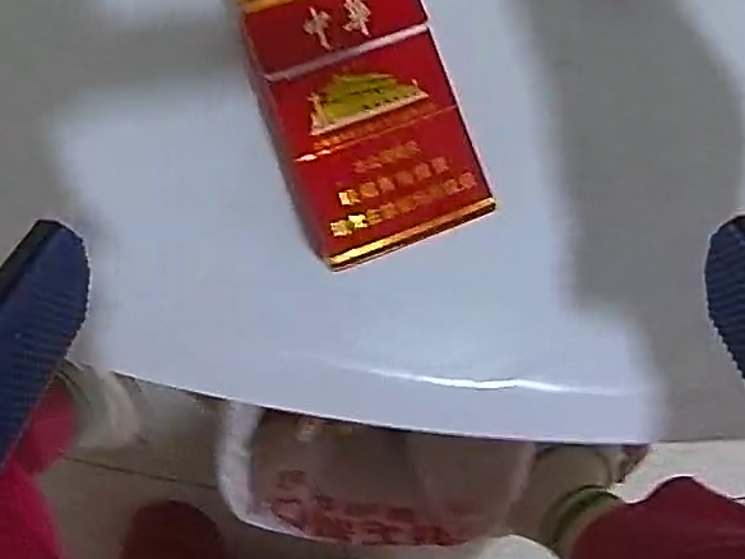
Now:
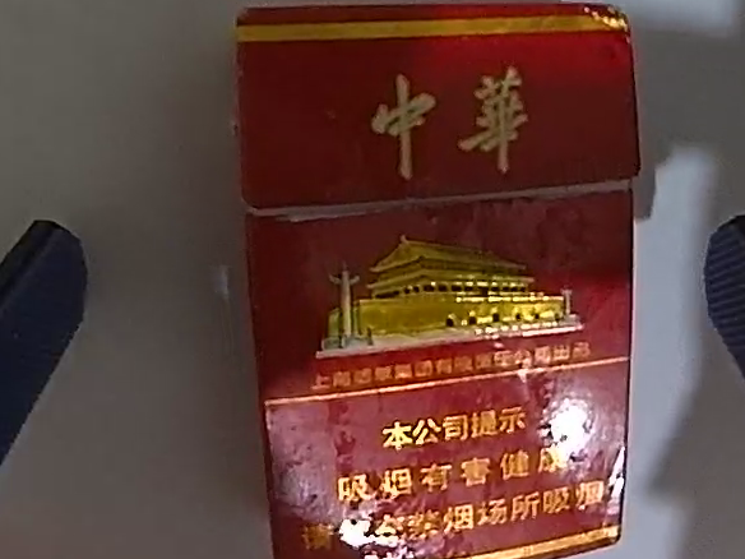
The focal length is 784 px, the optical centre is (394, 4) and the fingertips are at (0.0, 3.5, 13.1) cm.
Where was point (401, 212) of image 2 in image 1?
[327, 64]
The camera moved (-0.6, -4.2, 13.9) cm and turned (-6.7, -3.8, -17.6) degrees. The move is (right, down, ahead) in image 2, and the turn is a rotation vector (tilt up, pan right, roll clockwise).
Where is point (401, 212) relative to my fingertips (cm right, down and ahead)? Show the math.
Same point in image 1: (327, 64)
Lens distortion: small
With the camera's turn undone = (327, 64) rotated by (6.7, 3.8, 17.6) degrees = (377, -42)
Shift in y = -42 - 212 = -254 px
Pixels from centre = -42 - 4 = -46 px
Depth = (focal length × move down - pixels from centre × move ahead) / shift = (784 × (-4.2) - (-46) × 13.9) / (-254) = (-3292.8 - (-639.4)) / (-254) = -2653.4 / (-254) = 10.4 cm
Right of the camera = (x - centre x) × depth / focal length = (401 - 394) × 10.4 / 784 = 0.1 cm
Down from the camera = (y - centre y) × depth / focal length = (212 - 4) × 10.4 / 784 = 2.8 cm
Offset = (right, down, depth) - fingertips = (0.1, 2.8, 10.4) - (0.0, 3.5, 13.1) = (0.1, -0.7, -2.7) cm
Between the fingers? maybe
